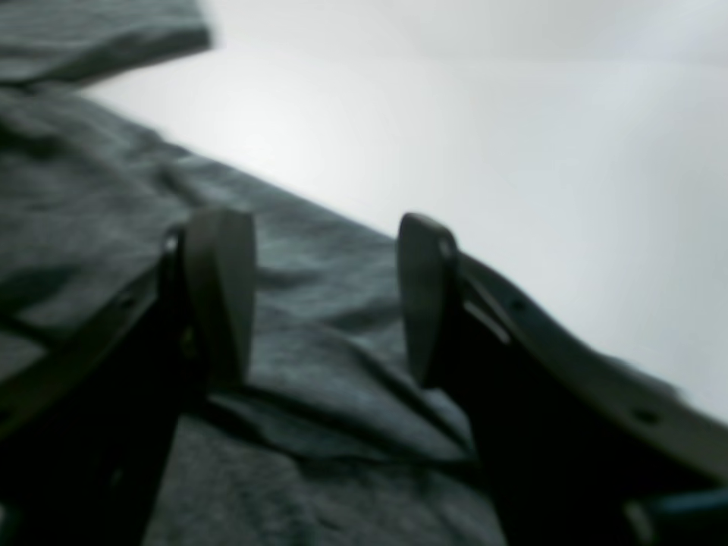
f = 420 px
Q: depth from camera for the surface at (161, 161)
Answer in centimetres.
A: That's 21.0 cm.
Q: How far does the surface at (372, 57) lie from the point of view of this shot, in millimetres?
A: 267 mm.
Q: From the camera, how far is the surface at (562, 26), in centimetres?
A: That's 29.5 cm.
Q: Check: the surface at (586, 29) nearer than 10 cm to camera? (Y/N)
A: N.
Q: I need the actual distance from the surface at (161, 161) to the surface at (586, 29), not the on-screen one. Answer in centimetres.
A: Roughly 29.1 cm in a straight line.
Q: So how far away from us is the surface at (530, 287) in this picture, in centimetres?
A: Approximately 21.4 cm.
